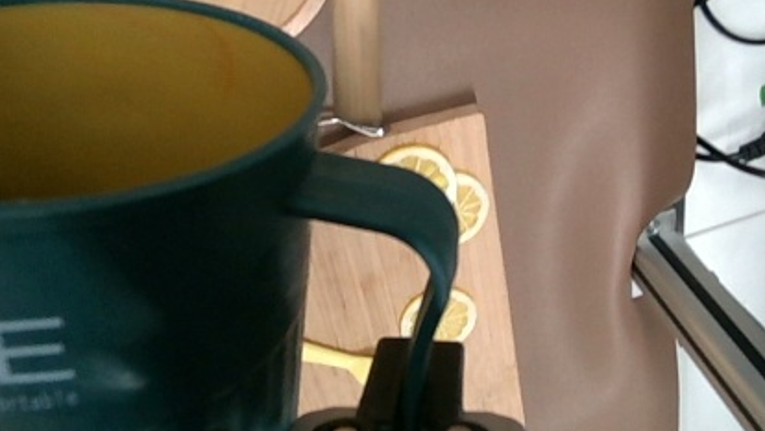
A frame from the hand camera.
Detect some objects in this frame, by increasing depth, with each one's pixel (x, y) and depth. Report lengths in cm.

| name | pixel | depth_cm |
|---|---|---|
| lemon slice | [427, 161] | 45.8 |
| lemon slice | [472, 198] | 48.2 |
| wooden serving board | [361, 282] | 49.5 |
| yellow spoon | [359, 367] | 52.4 |
| lemon slice | [459, 319] | 53.3 |

